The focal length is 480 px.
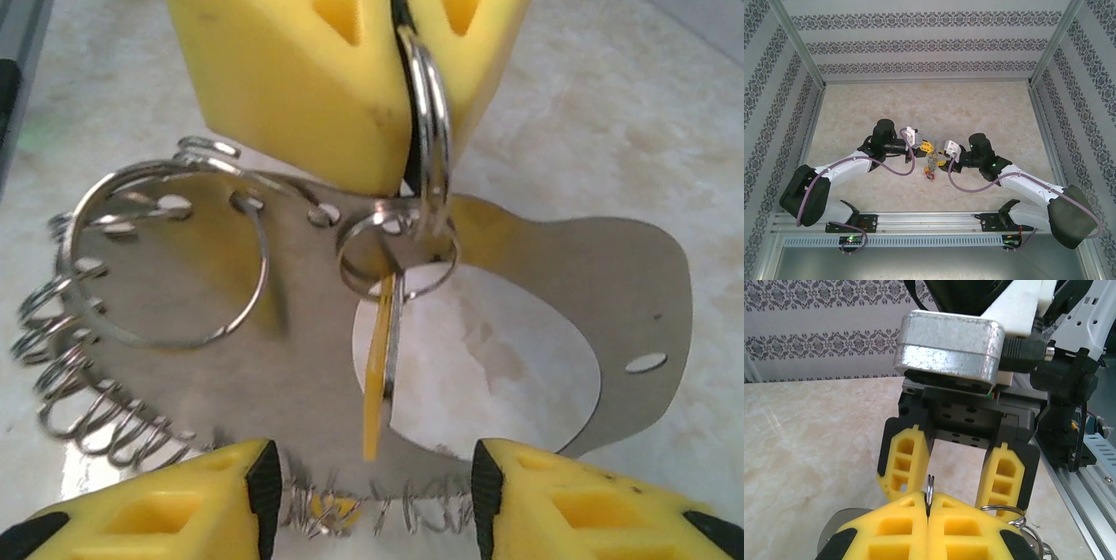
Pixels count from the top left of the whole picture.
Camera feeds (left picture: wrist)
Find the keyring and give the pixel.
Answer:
(433,119)

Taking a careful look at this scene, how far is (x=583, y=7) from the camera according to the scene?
0.590 meters

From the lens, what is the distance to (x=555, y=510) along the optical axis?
0.213ft

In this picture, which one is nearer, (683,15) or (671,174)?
(671,174)

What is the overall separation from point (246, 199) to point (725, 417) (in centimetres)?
29.0

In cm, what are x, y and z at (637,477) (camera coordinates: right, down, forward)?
(13.1, 9.7, 23.2)

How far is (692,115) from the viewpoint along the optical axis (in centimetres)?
44.9

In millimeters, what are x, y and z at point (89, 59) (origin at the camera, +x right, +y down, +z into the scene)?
(-257, -200, 433)

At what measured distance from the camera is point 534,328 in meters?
0.283

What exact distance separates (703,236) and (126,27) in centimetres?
54.8

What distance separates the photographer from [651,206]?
1.183 ft

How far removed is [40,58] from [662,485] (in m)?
0.567

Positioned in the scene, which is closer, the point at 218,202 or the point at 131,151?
the point at 218,202

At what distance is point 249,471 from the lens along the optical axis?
0.076m

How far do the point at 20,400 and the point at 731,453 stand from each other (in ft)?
1.186

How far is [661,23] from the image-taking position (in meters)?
0.578

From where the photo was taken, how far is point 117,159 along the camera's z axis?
0.350m

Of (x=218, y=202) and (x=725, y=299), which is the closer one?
(x=218, y=202)
